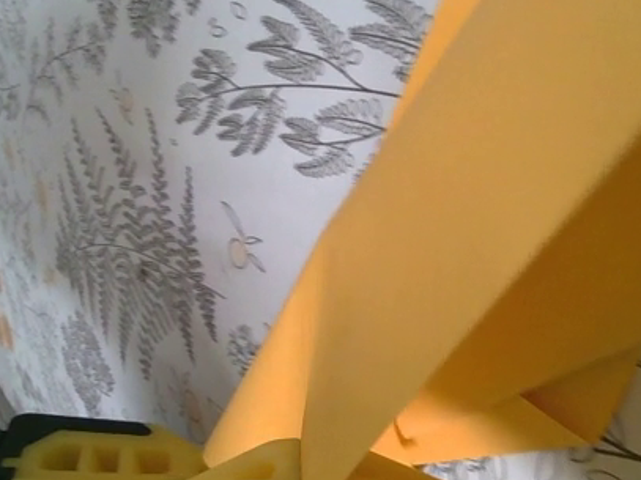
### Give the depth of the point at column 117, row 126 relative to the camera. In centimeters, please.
I'd estimate 20.4 centimeters.

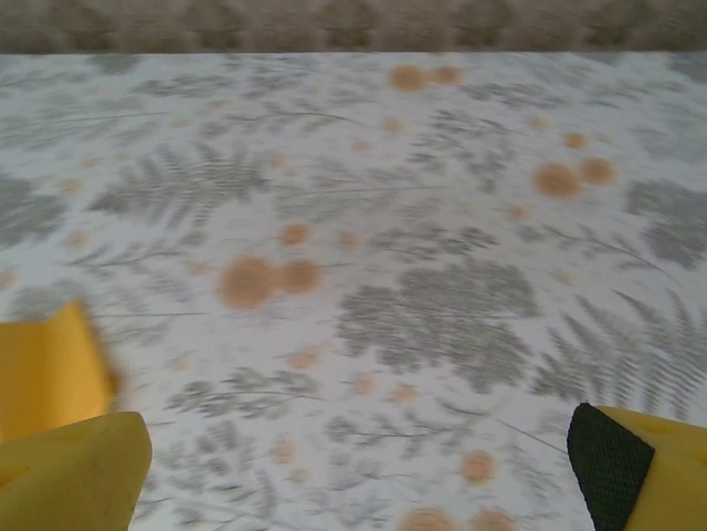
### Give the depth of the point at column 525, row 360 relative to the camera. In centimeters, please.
I'd estimate 31.5 centimeters.

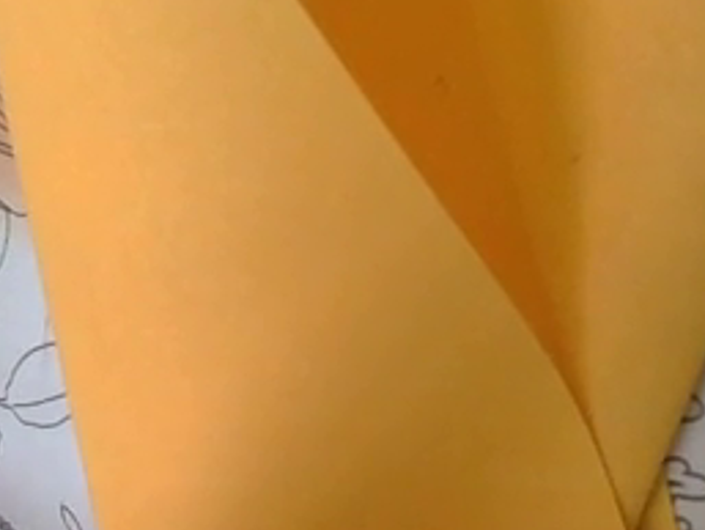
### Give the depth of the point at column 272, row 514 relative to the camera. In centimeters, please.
I'd estimate 8.3 centimeters.

